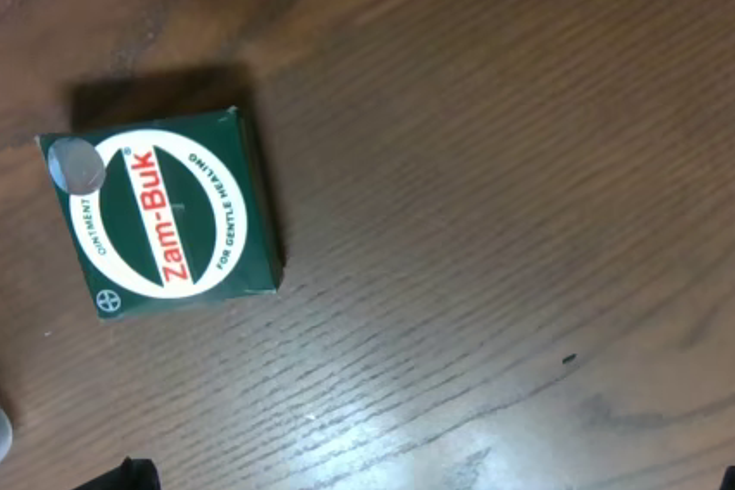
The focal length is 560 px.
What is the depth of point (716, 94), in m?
0.217
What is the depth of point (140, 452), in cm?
23.9
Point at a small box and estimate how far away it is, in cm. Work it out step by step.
Pixel: (171, 228)
Edge pixels: (70, 227), (262, 196)
Size in pixels = √((262 − 70)² + (227 − 196)²) = 194 px
Actual size ≈ 6.2 cm
Depth = focal length × actual size / size in pixels = 560 × 6.2 / 194 = 17.9 cm
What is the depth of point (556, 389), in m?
0.253
